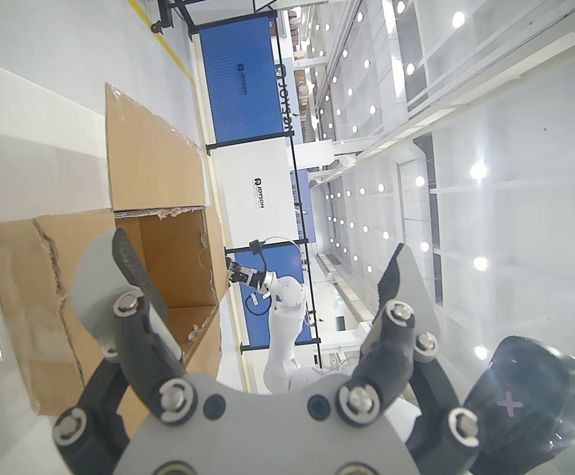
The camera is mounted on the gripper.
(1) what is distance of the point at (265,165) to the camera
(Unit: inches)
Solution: about 123.7 in
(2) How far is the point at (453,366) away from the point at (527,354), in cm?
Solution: about 529.5 cm
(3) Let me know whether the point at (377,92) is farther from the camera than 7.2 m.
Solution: no
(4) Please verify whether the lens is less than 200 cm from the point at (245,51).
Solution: no
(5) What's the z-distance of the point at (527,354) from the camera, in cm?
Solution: about 42.1 cm
